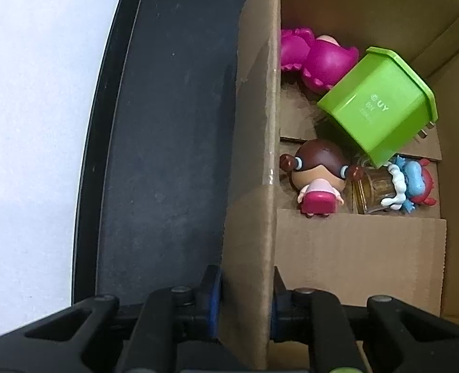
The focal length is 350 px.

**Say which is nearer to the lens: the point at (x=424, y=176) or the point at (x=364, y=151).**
the point at (x=364, y=151)

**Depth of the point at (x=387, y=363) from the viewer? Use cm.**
6.9 cm

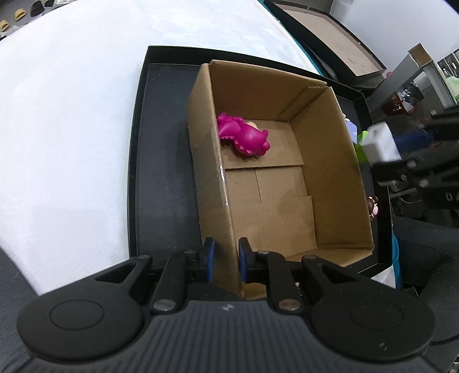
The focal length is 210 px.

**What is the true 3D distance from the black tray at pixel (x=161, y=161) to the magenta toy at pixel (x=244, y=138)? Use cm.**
10.0 cm

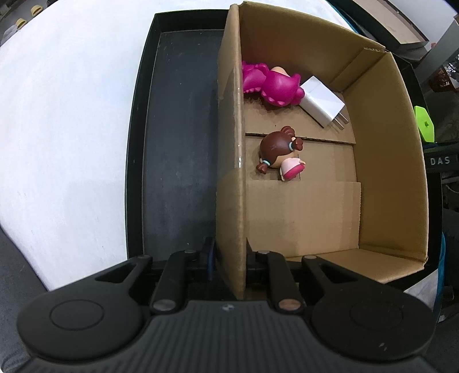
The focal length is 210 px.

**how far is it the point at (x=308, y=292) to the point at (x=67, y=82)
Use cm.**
34.4 cm

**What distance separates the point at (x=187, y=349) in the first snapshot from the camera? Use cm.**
18.9 cm

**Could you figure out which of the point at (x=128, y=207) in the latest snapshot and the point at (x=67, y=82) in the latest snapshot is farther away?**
the point at (x=67, y=82) in the latest snapshot

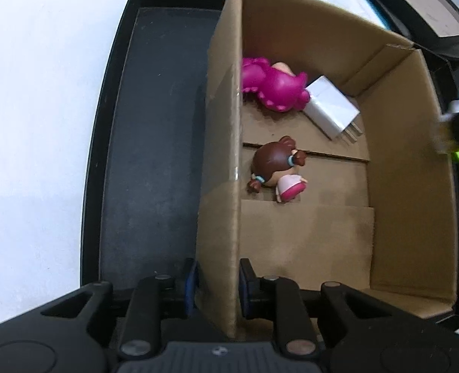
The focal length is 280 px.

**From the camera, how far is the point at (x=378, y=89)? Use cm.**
22.4 cm

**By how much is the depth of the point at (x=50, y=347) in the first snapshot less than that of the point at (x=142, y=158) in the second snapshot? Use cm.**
17.2 cm

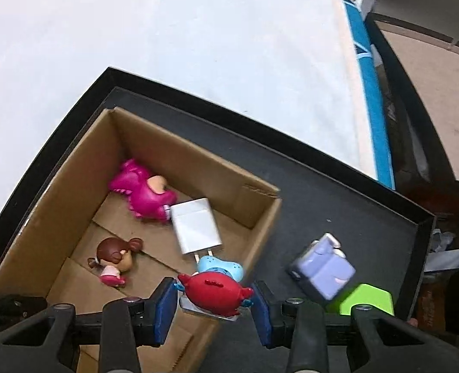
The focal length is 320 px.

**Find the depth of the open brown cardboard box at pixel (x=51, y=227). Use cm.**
23.7 cm

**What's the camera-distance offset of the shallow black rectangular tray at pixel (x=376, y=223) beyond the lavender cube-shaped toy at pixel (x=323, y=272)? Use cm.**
6.5 cm

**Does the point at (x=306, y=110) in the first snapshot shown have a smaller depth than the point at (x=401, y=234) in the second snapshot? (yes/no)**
yes

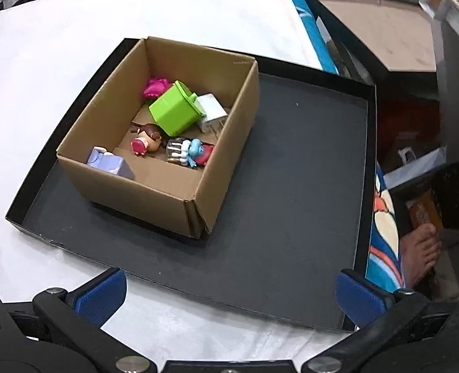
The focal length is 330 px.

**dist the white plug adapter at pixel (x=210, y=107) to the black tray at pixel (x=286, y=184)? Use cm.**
14.1 cm

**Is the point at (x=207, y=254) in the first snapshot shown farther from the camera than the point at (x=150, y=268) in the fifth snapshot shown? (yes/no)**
no

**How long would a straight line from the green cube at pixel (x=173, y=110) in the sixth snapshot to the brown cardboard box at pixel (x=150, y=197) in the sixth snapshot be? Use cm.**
12.8 cm

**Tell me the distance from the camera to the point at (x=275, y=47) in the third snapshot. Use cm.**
15.6 cm

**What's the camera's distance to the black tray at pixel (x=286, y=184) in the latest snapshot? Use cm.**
40.8 cm

